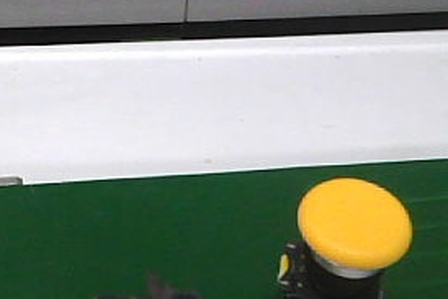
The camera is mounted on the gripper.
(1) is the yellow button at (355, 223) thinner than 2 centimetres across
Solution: No
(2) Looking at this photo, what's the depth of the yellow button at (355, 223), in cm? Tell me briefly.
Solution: Approximately 29.0 centimetres.
